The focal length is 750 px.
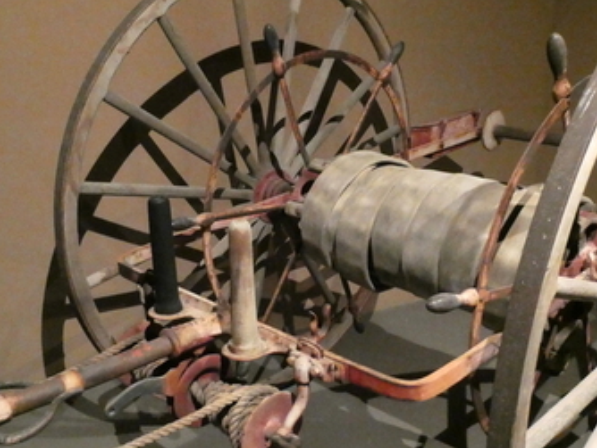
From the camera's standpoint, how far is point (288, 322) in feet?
7.64

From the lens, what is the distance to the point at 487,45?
2.63 m

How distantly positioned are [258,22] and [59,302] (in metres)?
0.94

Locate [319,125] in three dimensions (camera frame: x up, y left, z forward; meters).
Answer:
(0.29, -0.06, 2.24)

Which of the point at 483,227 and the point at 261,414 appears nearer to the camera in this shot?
the point at 261,414

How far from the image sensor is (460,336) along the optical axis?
7.96ft

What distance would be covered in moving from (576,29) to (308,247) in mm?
1613

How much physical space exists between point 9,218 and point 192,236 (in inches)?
24.7

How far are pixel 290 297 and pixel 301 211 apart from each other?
2.40 feet

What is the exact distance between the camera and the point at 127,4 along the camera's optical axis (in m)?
1.90

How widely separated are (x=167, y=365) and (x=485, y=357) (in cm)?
52

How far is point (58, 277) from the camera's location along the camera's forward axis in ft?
6.59

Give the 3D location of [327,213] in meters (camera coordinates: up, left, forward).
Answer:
(0.02, -0.06, 1.56)

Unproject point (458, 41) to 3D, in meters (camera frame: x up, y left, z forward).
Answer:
(0.61, -0.54, 2.55)

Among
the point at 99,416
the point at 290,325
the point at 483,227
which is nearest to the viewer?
the point at 483,227

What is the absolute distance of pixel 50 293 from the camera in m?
2.01

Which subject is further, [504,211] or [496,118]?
[496,118]

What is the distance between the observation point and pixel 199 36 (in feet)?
6.54

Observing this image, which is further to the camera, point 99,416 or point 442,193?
point 99,416

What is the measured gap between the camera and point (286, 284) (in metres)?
2.31

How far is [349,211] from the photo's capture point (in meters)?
1.53

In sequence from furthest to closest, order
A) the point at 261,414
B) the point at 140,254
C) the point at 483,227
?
the point at 140,254 > the point at 483,227 > the point at 261,414

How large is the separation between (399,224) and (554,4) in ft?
5.51
